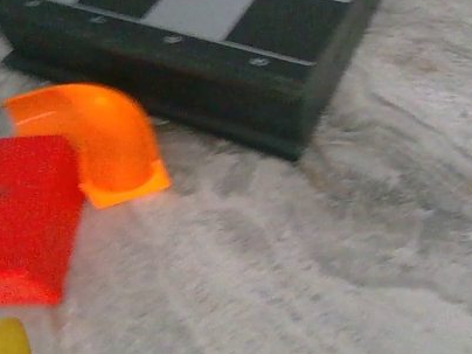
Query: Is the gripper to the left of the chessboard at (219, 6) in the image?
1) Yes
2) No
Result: 2
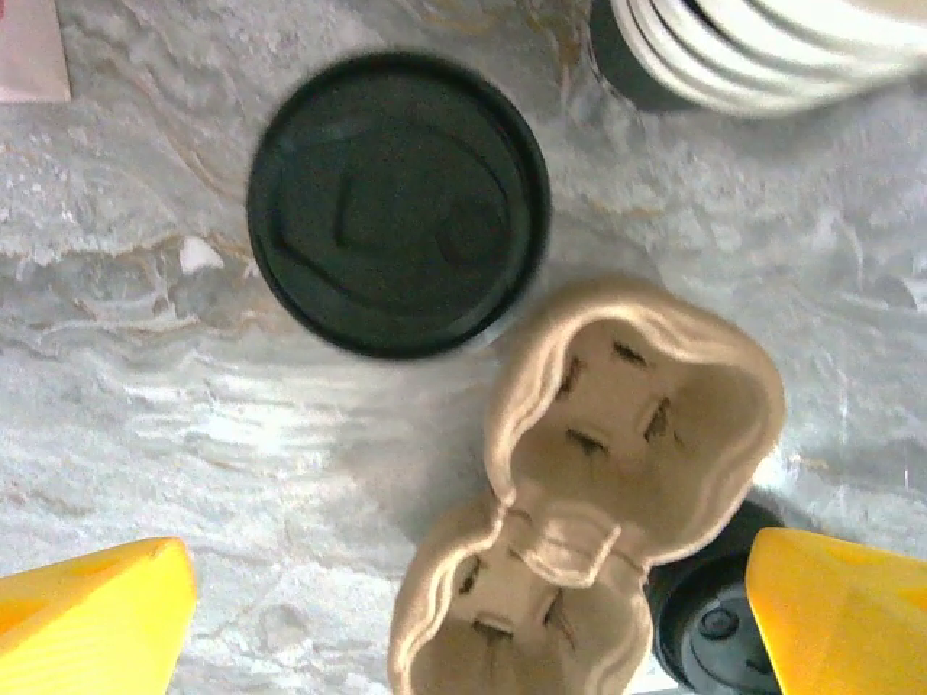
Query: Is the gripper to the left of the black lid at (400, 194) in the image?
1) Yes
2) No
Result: 2
